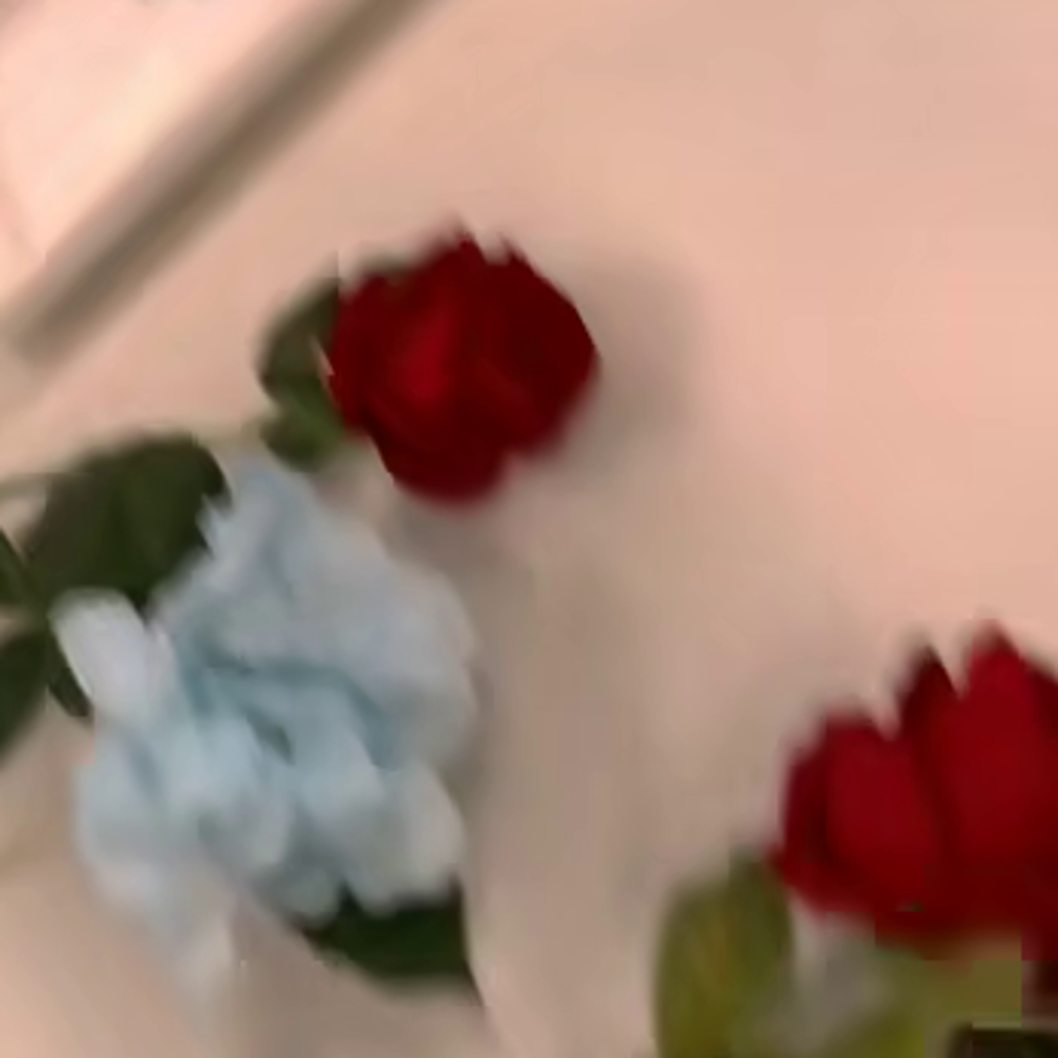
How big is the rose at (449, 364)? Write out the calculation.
Physical size ≈ 7.6 cm
Opposite edges: (361, 432), (553, 286)
Apparent size = √((553 - 361)² + (432 - 286)²) = 241 px
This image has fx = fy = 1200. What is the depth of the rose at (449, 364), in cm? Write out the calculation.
Depth = focal length · physical size / apparent size = 1200 · 7.6 / 241 = 37.8 cm
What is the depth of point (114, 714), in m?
0.312
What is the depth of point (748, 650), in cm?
33.5
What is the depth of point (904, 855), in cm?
23.9
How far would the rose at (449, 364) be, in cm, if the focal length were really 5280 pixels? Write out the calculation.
Depth = focal length · physical size / apparent size = 5280 · 7.6 / 241 = 166.5 cm
